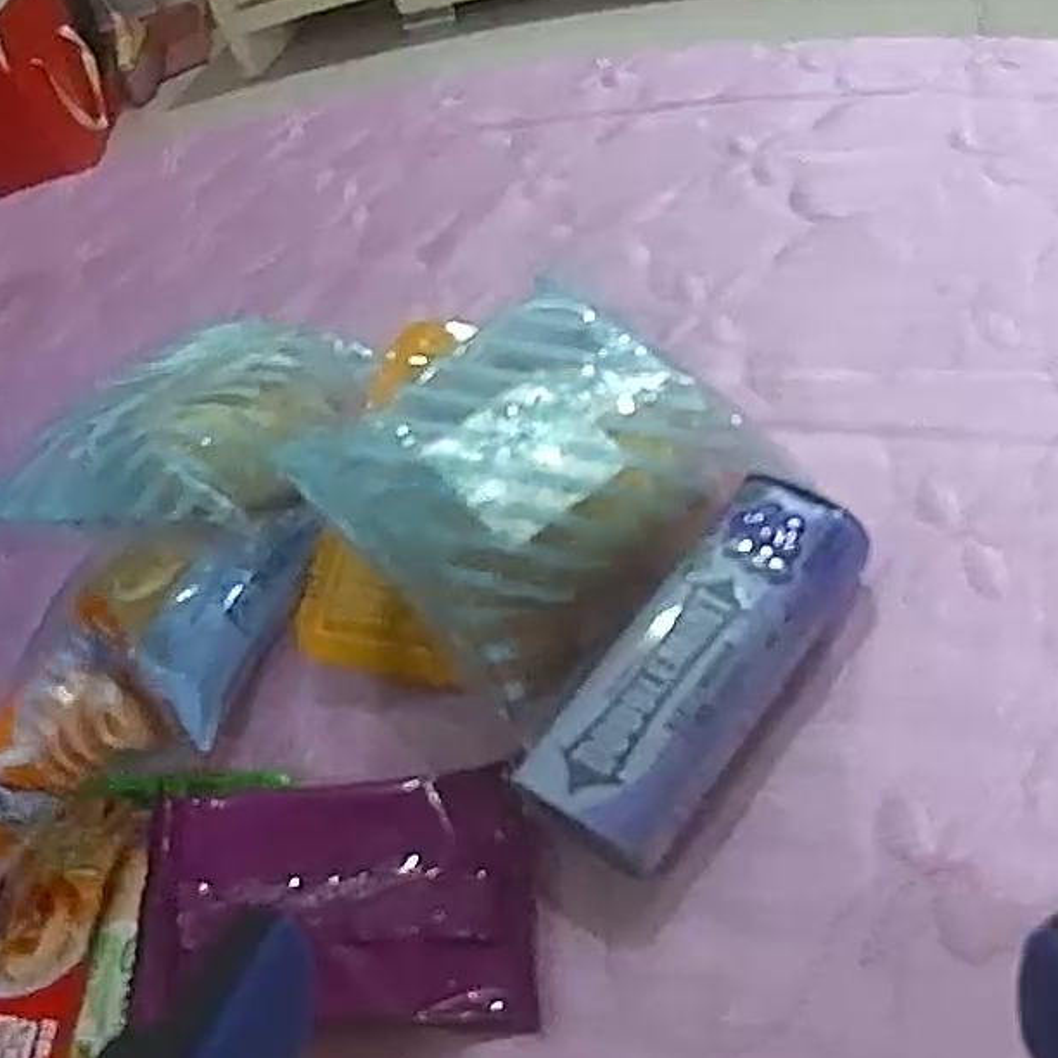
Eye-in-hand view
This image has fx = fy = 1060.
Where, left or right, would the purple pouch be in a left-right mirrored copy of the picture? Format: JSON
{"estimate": "right"}
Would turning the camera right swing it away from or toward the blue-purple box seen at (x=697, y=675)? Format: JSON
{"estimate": "toward"}
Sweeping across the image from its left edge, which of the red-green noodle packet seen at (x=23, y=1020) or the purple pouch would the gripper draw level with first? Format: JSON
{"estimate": "the red-green noodle packet"}
